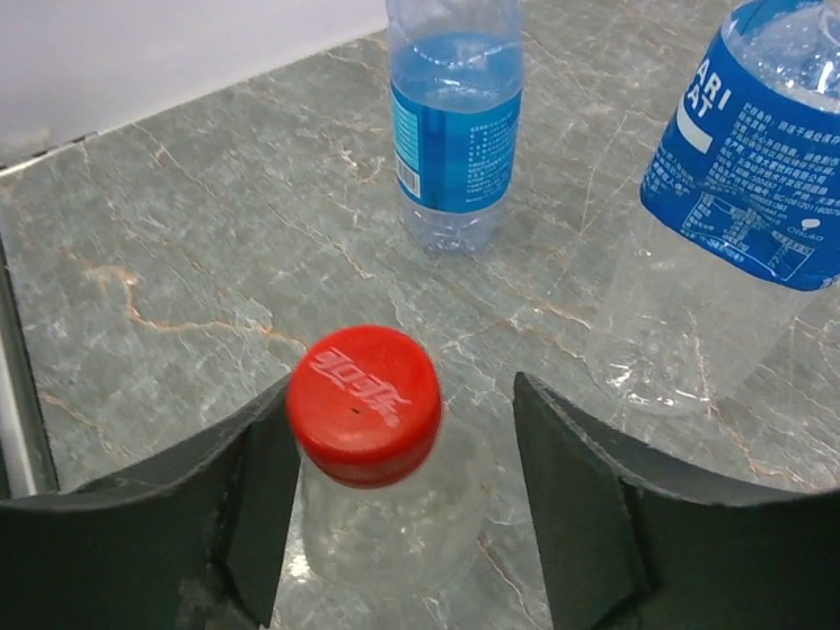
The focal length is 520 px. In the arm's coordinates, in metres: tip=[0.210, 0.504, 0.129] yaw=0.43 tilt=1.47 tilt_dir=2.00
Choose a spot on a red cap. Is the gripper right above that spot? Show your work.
Red cap: pixel (362, 399)
Spot straight below the gripper: (411, 387)
Offset right in the image: about -0.009 m
Offset up in the image: about -0.020 m
Image right, in the arm's axes = (cos(yaw), sin(yaw)) = (cos(0.43), sin(0.43)) = (0.909, 0.417)
Image up, in the arm's axes = (-sin(yaw), cos(yaw)) = (-0.417, 0.909)
Move = offset right * image right + offset up * image up = -0.009 * (0.909, 0.417) + (-0.020) * (-0.417, 0.909) = (0.000, -0.022) m
New position = tip + move = (0.210, 0.504) + (0.000, -0.022) = (0.210, 0.482) m
Distance to move = sqrt(0.000^2 + (-0.022)^2) = 0.022 m
Lined up (within 0.02 m)? 0.022 >= 0.02, so no
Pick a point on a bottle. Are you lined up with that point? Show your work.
Bottle: pixel (453, 49)
Spot straight below the gripper: (411, 387)
Offset right in the image: about 0.018 m
Offset up in the image: about 0.135 m
Image right, in the arm's axes = (cos(yaw), sin(yaw)) = (cos(0.43), sin(0.43)) = (0.909, 0.417)
Image up, in the arm's axes = (-sin(yaw), cos(yaw)) = (-0.417, 0.909)
Move = offset right * image right + offset up * image up = 0.018 * (0.909, 0.417) + 0.135 * (-0.417, 0.909) = (-0.040, 0.130) m
New position = tip + move = (0.210, 0.504) + (-0.040, 0.130) = (0.170, 0.634) m
Distance to move = sqrt((-0.040)^2 + 0.130^2) = 0.136 m
Lined up (within 0.02 m)? 0.136 >= 0.02, so no
